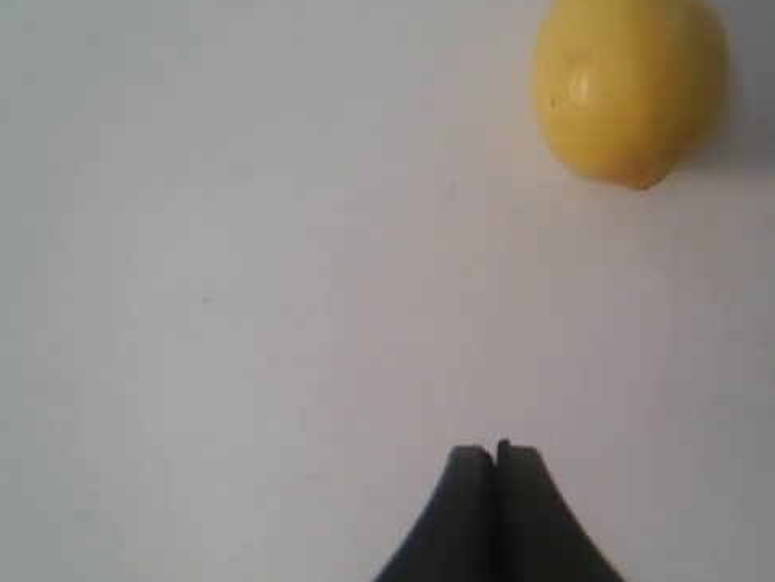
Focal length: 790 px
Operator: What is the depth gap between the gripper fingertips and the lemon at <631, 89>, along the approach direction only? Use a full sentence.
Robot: In the gripper's forward direction, the gap from the tips to the lemon at <631, 89> measures 12.2 centimeters.
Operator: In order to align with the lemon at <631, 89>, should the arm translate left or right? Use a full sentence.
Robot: Relative to the gripper, the lemon at <631, 89> is on the right.
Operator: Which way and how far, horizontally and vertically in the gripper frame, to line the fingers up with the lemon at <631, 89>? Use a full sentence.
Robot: To line the gripper up with the lemon at <631, 89> in its own frame, it should move 3.9 centimeters right and 4.8 centimeters up.
